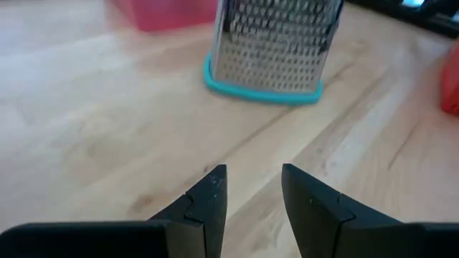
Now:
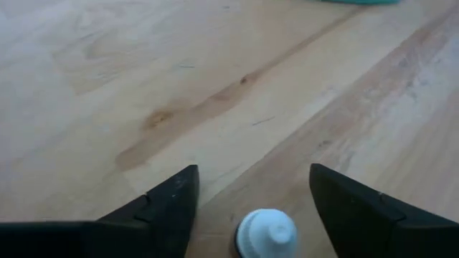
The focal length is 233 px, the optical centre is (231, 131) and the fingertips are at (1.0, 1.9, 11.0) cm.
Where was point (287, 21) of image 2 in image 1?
[236, 121]
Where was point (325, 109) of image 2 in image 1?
[265, 187]
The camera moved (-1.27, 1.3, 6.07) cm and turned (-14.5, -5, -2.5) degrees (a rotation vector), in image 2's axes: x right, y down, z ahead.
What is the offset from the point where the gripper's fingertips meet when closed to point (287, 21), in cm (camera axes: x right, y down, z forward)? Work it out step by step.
In image 1: (236, 121)
Lens distortion: small
With the camera's turn undone = (236, 121) rotated by (14.5, 5, 2.5) degrees = (259, 60)
Parallax in y = 60 − 21 = 39 px
Pixels from centre = 60 − 131 = -71 px
Depth = (focal length × move down − pixels from centre × move ahead) ÷ parallax = (233 × 1.3 − (-71) × 6.07) ÷ 39 = (302.9 − (-430.97)) ÷ 39 = 733.87 ÷ 39 = 18.8 cm
Right of the camera = (x − centre x) × depth ÷ focal length = (287 − 231) × 18.8 ÷ 233 = 4.5 cm
Down from the camera = (y − centre y) × depth ÷ focal length = (21 − 131) × 18.8 ÷ 233 = -8.9 cm
From the fingertips = (right, down, depth) − fingertips = (4.5, -8.9, 18.8) − (1.0, 1.9, 11.0) = (3.5, -10.8, 7.8) cm
Between the fingers? no
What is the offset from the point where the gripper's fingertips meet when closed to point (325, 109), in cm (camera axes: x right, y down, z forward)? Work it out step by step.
In image 1: (265, 187)
Lens distortion: small
With the camera's turn undone = (265, 187) rotated by (14.5, 5, 2.5) degrees = (284, 129)
Parallax in x = 284 − 325 = -41 px
Pixels from centre = 284 − 231 = 53 px
Depth = (focal length × move right − pixels from centre × move ahead) ÷ parallax = (233 × (-1.27) − 53 × 6.07) ÷ (-41) = (-295.91 − 321.71) ÷ (-41) = -617.62 ÷ (-41) = 15.1 cm
Right of the camera = (x − centre x) × depth ÷ focal length = (325 − 231) × 15.1 ÷ 233 = 6.1 cm
Down from the camera = (y − centre y) × depth ÷ focal length = (109 − 131) × 15.1 ÷ 233 = -1.4 cm
From the fingertips = (right, down, depth) − fingertips = (6.1, -1.4, 15.1) − (1.0, 1.9, 11.0) = (5.1, -3.3, 4.1) cm
Between the fingers? no
